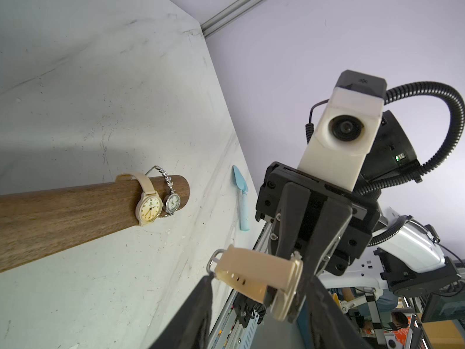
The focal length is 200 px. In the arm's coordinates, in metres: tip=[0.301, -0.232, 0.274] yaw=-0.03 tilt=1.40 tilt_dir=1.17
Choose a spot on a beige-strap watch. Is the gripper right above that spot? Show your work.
Beige-strap watch: at (256, 271)
Going straight down, the gripper lands at: (12, 316)
Gap right in the picture ≈ 0.004 m
Gap up in the picture ≈ 0.007 m
Picture right, in the arm's axes = (cos(yaw), sin(yaw)) = (cos(-0.03), sin(-0.03)) = (1.000, -0.030)
Picture up, in the arm's axes = (-sin(yaw), cos(yaw)) = (0.030, 1.000)
Move = gap right × picture right + gap up × picture up = 0.004 × (1.000, -0.030) + 0.007 × (0.030, 1.000) = (0.004, 0.007) m
Target = tip + move = (0.301, -0.232) + (0.004, 0.007) = (0.305, -0.225) m
Length of the move = √(0.004² + 0.007²) = 0.008 m
Lined up (within 0.02 m)? 0.008 < 0.02, so yes
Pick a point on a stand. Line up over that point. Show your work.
Stand: at (60, 214)
Going straight down, the gripper lands at: (12, 316)
Gap right in the picture ≈ -0.037 m, after correcting for the viewing angle (in raw pixels, the point is right of the landing spot)
Gap up in the picture ≈ 0.060 m
Picture right, in the arm's axes = (cos(yaw), sin(yaw)) = (cos(-0.03), sin(-0.03)) = (1.000, -0.030)
Picture up, in the arm's axes = (-sin(yaw), cos(yaw)) = (0.030, 1.000)
Move = gap right × picture right + gap up × picture up = -0.037 × (1.000, -0.030) + 0.060 × (0.030, 1.000) = (-0.035, 0.061) m
Target = tip + move = (0.301, -0.232) + (-0.035, 0.061) = (0.266, -0.171) m
Length of the move = √((-0.035)² + 0.061²) = 0.070 m
Lined up to begin with (within 0.02 m)? 0.070 ≥ 0.02, so no
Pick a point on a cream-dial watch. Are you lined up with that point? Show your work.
Cream-dial watch: at (148, 210)
Going straight down, the gripper lands at: (12, 316)
Gap right in the picture ≈ 0.032 m
Gap up in the picture ≈ 0.097 m
Picture right, in the arm's axes = (cos(yaw), sin(yaw)) = (cos(-0.03), sin(-0.03)) = (1.000, -0.030)
Picture up, in the arm's axes = (-sin(yaw), cos(yaw)) = (0.030, 1.000)
Move = gap right × picture right + gap up × picture up = 0.032 × (1.000, -0.030) + 0.097 × (0.030, 1.000) = (0.035, 0.096) m
Target = tip + move = (0.301, -0.232) + (0.035, 0.096) = (0.336, -0.136) m
Length of the move = √(0.035² + 0.096²) = 0.102 m
Lined up (within 0.02 m)? 0.102 ≥ 0.02, so no
